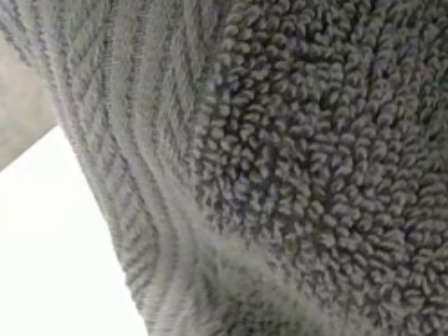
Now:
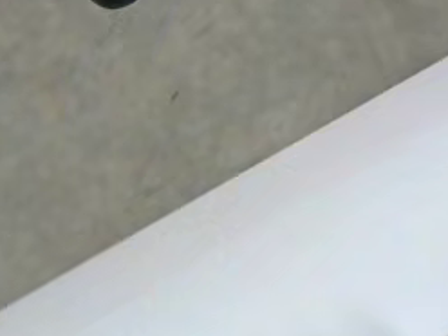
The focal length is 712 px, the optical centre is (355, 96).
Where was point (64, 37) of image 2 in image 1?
out of view
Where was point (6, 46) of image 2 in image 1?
out of view
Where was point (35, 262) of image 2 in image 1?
out of view
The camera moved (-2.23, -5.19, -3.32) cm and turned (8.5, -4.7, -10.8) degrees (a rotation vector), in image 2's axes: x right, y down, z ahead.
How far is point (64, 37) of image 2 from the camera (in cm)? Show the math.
Same point in image 1: out of view, so can't triangulate
Depth: about 64.7 cm
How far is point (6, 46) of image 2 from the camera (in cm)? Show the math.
Same point in image 1: out of view, so can't triangulate
Depth: about 63.3 cm
